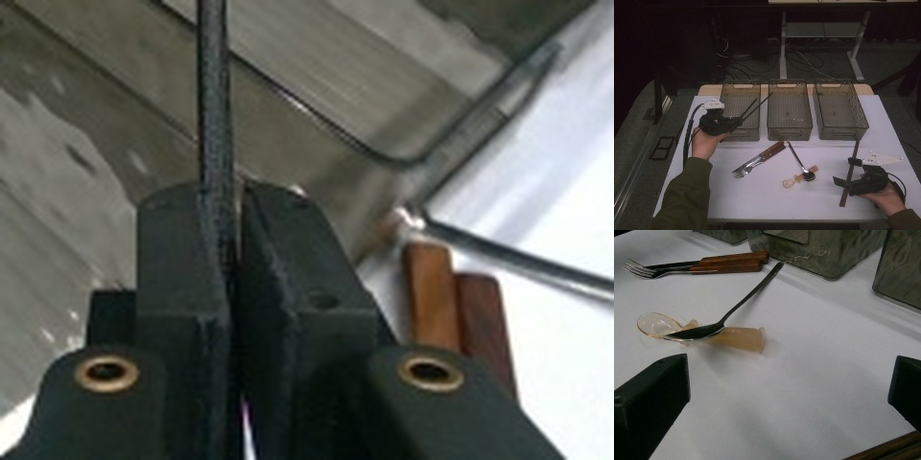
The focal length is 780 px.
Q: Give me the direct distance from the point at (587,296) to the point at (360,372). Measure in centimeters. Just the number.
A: 23.3
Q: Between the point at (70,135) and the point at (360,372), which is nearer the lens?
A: point at (360,372)
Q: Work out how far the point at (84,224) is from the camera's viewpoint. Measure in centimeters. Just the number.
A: 22.5
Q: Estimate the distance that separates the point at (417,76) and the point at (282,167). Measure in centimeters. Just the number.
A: 15.6
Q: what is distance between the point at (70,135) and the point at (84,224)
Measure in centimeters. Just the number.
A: 3.2
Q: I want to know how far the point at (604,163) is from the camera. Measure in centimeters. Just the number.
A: 34.4
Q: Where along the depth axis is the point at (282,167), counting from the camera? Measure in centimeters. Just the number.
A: 20.7
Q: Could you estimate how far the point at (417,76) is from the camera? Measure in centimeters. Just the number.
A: 34.6
